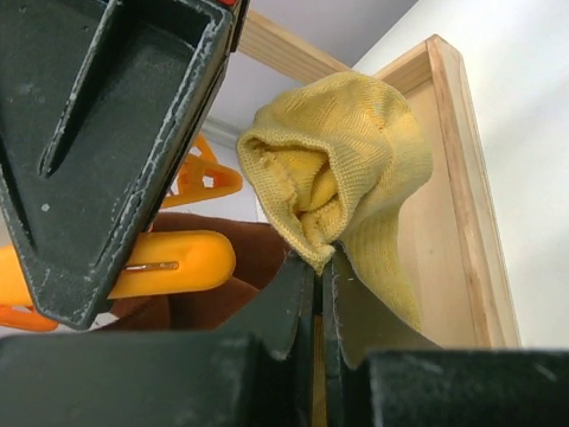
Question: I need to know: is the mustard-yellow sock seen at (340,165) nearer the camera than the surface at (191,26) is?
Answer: no

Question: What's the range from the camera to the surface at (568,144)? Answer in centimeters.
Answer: 41.8 centimeters

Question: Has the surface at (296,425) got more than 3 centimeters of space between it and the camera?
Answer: yes

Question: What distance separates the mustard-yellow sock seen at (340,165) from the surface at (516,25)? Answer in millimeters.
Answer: 480 millimeters

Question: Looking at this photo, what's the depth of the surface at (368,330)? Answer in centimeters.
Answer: 8.0 centimeters

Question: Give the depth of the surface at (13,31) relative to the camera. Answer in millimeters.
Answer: 107 millimeters

